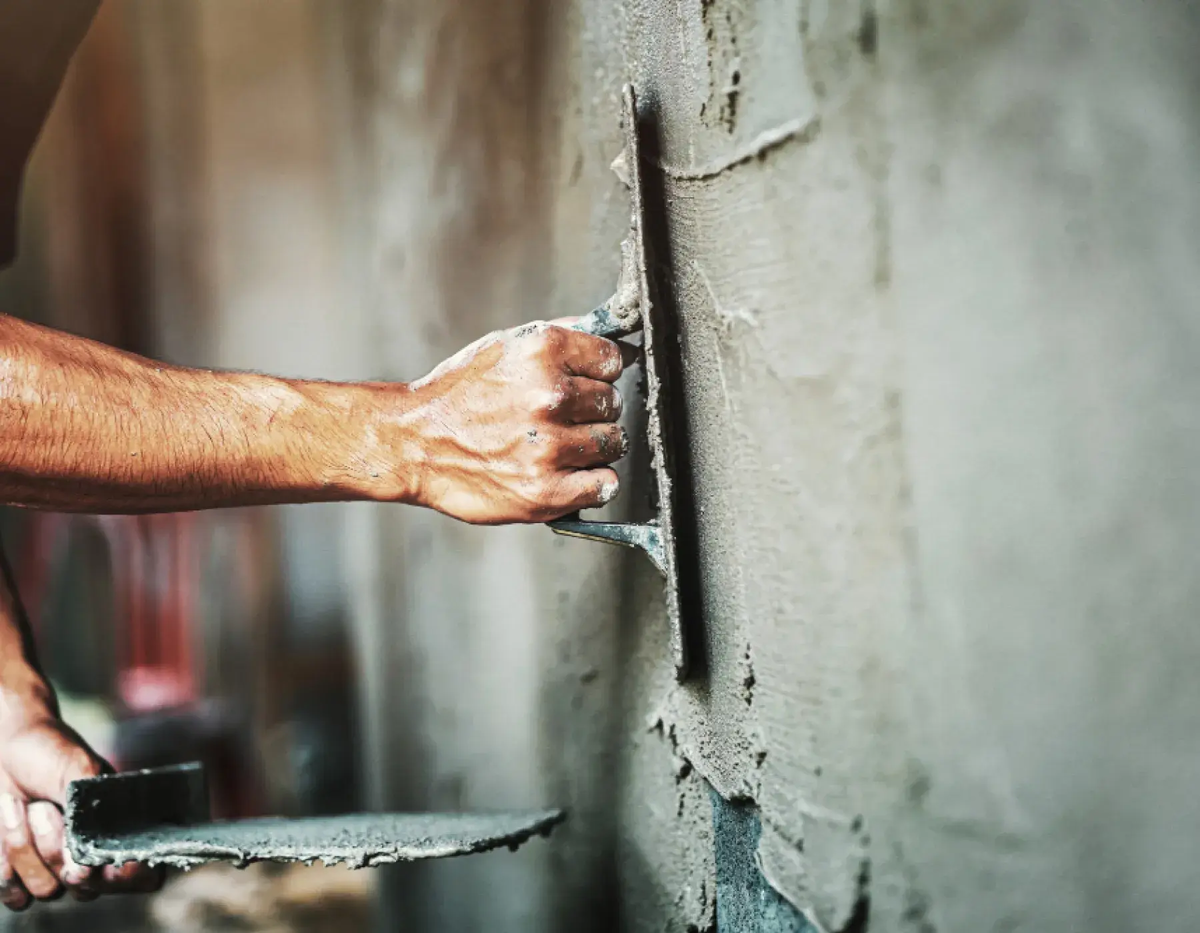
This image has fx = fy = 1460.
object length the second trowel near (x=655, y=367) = 295 mm
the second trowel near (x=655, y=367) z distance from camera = 715 mm
